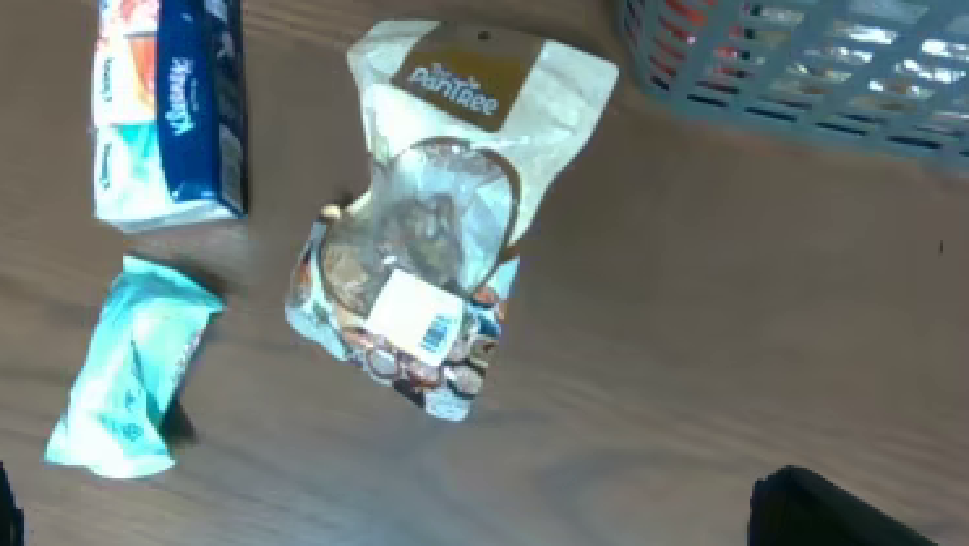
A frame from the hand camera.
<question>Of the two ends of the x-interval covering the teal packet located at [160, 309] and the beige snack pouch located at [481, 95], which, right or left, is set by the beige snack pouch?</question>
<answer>right</answer>
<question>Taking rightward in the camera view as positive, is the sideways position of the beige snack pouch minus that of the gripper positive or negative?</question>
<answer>positive</answer>
